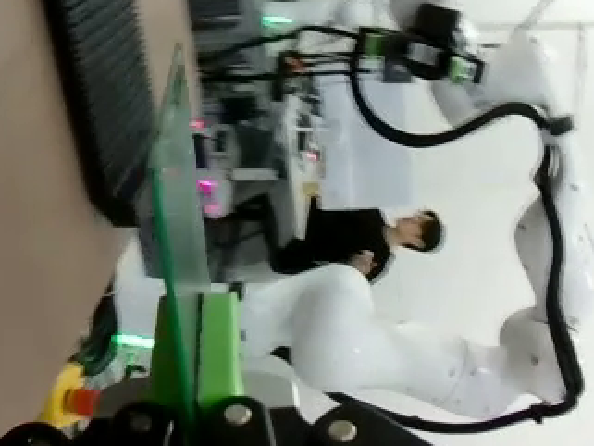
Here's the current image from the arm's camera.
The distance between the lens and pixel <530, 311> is 101 cm.
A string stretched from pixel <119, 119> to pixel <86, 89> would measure 8 cm.
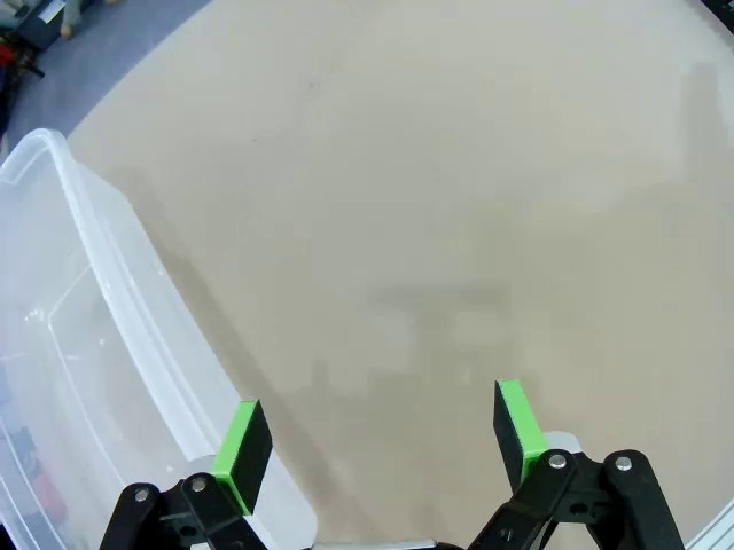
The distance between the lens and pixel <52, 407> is 29 cm.
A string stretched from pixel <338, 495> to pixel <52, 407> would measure 27 cm.
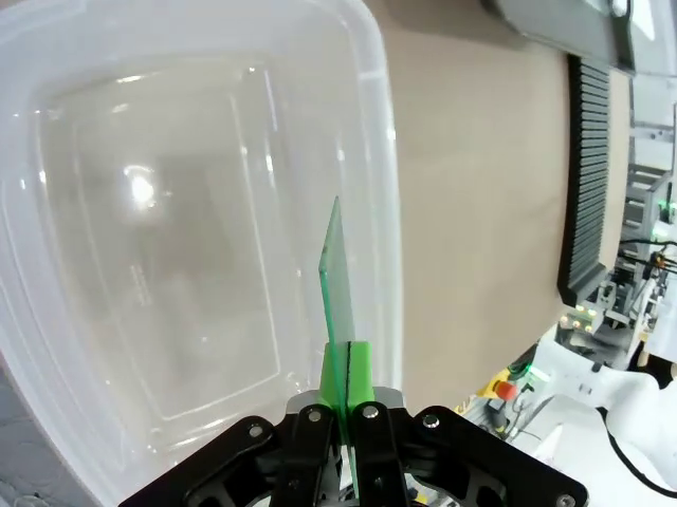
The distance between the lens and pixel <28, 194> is 18 cm.
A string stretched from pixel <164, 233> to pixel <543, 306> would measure 62 cm.
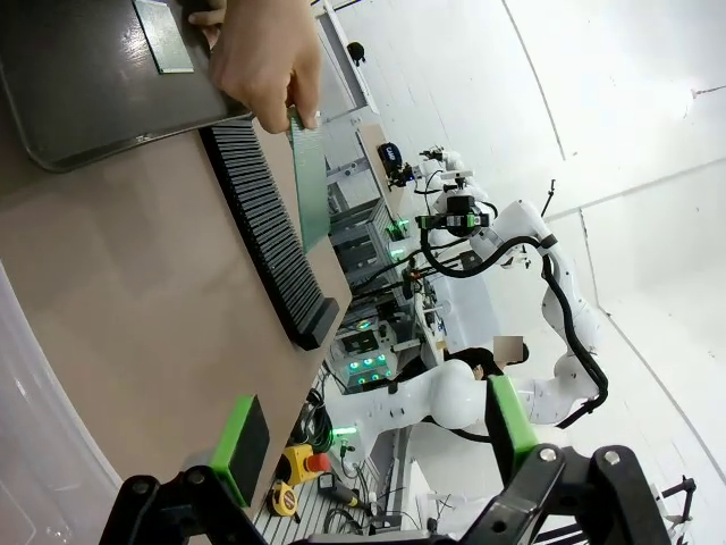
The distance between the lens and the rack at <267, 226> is 73 cm.
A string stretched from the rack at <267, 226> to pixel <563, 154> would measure 418 cm.
